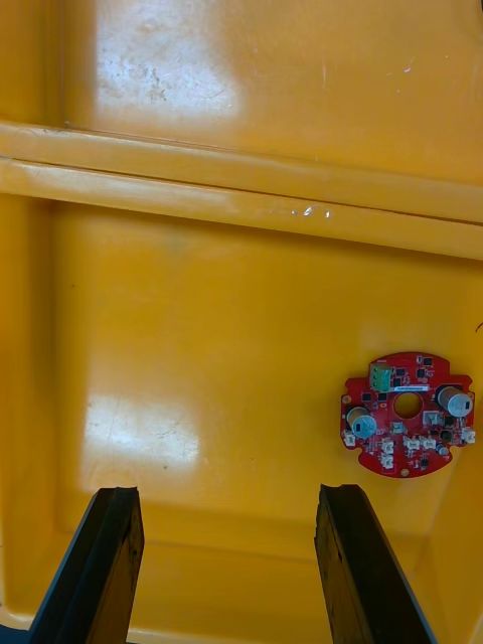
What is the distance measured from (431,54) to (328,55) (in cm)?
5.6

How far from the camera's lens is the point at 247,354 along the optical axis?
10.65 inches

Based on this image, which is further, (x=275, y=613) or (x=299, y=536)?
(x=299, y=536)

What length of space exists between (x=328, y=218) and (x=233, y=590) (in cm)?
28.9

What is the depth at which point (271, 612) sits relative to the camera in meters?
0.29

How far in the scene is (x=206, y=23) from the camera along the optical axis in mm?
212

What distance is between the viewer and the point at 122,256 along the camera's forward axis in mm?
253

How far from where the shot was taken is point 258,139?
0.23 metres

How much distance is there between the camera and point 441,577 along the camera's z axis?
0.978 feet

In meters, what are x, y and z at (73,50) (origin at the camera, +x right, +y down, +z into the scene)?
(-0.089, -0.147, 0.220)

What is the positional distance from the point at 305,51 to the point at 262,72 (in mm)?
26

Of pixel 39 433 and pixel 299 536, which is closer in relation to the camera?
pixel 39 433

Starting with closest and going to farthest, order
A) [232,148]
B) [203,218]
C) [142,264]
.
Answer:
[203,218], [232,148], [142,264]

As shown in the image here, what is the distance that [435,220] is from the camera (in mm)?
177

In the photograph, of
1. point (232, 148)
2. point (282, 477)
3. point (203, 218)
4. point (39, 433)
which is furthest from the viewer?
point (282, 477)

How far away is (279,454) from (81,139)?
9.49 inches

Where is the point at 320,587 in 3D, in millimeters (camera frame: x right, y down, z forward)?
(69, 215, 305)

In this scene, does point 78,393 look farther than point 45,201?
Yes

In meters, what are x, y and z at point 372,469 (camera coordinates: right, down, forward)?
(0.099, 0.111, 0.277)

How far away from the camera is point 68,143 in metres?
0.17

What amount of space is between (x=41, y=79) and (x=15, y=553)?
0.31 metres

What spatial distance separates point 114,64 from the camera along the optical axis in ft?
0.72

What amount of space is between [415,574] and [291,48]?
398 mm
